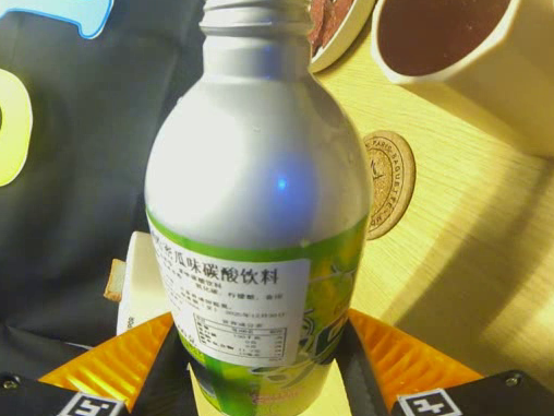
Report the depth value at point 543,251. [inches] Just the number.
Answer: 5.0
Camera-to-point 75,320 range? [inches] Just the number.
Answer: 31.4
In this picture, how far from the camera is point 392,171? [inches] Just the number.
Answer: 9.4
